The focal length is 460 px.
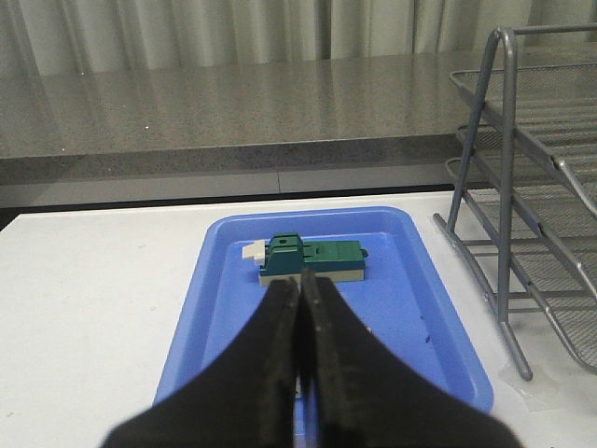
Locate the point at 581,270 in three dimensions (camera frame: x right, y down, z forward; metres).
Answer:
(0.190, 0.045, 0.311)

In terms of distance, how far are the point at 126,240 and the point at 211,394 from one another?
606mm

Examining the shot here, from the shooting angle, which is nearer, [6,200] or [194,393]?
[194,393]

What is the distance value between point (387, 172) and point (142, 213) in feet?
1.230

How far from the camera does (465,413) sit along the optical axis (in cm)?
6.2

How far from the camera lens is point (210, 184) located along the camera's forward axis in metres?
0.698

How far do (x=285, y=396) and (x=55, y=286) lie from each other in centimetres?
55.4

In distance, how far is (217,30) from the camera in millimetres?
1083

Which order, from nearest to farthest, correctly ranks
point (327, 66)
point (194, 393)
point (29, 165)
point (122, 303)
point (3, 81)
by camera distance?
point (194, 393) < point (122, 303) < point (29, 165) < point (327, 66) < point (3, 81)

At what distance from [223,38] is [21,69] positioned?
1.767 feet

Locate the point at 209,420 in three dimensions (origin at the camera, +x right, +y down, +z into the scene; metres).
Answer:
(-0.012, 0.028, 0.059)

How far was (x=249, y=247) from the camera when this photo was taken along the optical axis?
52.0 centimetres

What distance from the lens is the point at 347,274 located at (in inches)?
20.06

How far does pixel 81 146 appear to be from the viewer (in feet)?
2.276

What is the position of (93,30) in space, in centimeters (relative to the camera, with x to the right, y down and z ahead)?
(-49.2, -41.4, 110.5)

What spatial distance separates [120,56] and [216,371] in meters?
1.231

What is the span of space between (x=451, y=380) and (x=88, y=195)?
0.574m

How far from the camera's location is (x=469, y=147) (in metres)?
0.496

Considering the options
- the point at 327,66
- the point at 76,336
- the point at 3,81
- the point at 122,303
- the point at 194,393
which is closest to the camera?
the point at 194,393

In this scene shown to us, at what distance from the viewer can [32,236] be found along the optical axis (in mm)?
651

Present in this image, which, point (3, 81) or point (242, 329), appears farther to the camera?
point (3, 81)

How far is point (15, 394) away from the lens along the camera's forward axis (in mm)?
410

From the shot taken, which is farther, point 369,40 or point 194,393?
point 369,40
